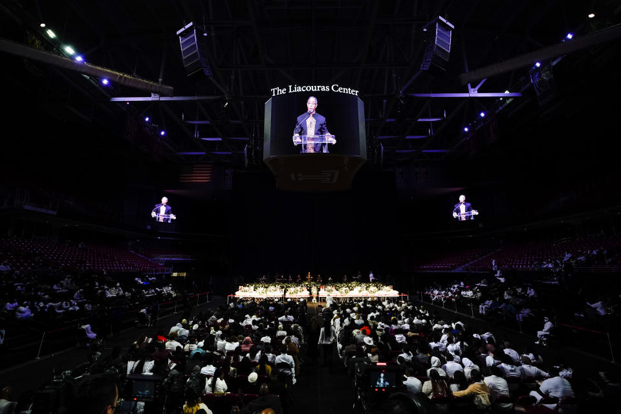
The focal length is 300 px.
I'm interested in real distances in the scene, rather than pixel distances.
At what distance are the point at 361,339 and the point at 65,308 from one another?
38.1ft

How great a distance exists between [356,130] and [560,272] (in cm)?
1262

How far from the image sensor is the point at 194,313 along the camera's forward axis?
17828 mm

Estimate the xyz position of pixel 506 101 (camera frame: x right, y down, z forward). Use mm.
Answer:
(11862, -6411, 18328)

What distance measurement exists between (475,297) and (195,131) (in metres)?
21.8

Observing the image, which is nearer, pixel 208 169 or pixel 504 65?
pixel 504 65

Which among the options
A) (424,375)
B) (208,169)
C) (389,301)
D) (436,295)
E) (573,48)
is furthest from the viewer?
(208,169)

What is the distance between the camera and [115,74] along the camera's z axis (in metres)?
9.70

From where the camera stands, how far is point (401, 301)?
1900 cm

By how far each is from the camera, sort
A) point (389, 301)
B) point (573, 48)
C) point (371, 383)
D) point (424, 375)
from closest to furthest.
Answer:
1. point (371, 383)
2. point (424, 375)
3. point (573, 48)
4. point (389, 301)

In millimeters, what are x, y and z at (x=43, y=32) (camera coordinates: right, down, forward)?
(-10824, -7054, 12234)

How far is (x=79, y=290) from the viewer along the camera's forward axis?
13945 mm

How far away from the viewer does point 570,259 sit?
1659 centimetres

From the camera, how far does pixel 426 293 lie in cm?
2362

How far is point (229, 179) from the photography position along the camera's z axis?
2834cm

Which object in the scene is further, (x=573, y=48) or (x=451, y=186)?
(x=451, y=186)

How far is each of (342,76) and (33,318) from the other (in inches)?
713

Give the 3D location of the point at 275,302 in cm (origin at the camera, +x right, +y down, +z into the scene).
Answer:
(-173, 469, 1487)

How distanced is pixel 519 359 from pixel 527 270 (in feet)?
45.7

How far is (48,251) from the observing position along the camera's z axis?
59.6 feet

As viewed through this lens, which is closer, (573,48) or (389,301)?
(573,48)

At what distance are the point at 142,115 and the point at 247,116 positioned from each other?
660 centimetres

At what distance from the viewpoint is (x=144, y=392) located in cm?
378
